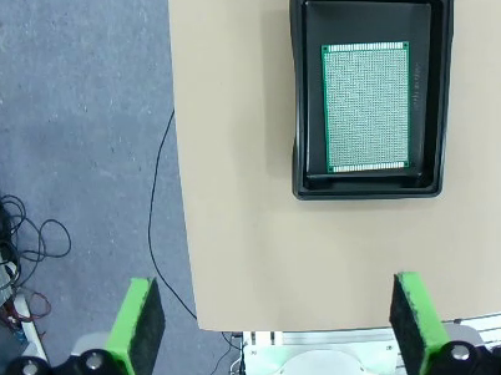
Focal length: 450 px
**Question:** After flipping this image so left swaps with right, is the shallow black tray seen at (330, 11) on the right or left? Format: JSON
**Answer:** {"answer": "left"}

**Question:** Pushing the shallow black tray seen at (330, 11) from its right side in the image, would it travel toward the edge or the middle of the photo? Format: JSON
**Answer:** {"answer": "the middle"}

